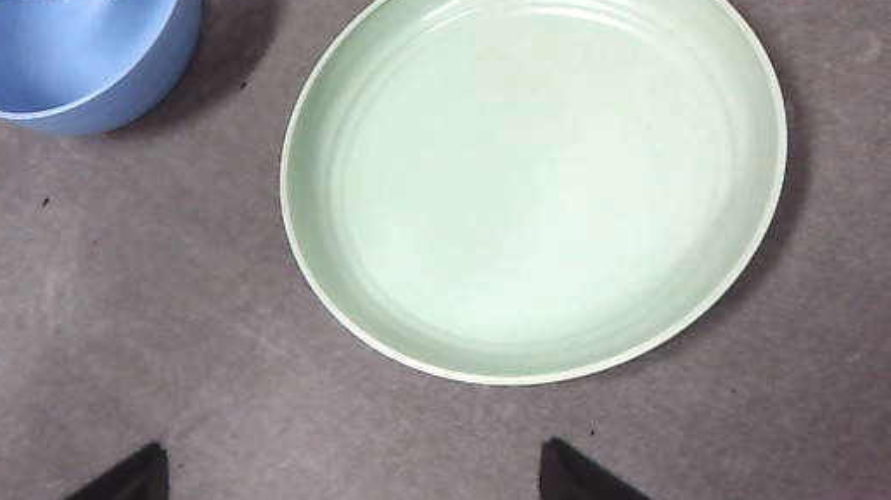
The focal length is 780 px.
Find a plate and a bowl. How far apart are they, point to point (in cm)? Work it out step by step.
Plate: at (537, 153), depth: about 34.0 cm
Bowl: at (80, 12), depth: about 43.8 cm
Offset in the image plane: about 25.1 cm
Depth offset = 43.8 - 34.0 = 9.8 cm
Straight-line distance = sqrt(offset in the image plane^2 + depth offset^2) = sqrt(25.1^2 + 9.8^2) = 26.9 cm
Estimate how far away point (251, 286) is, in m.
0.362
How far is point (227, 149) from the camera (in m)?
0.392
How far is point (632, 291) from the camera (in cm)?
30.4
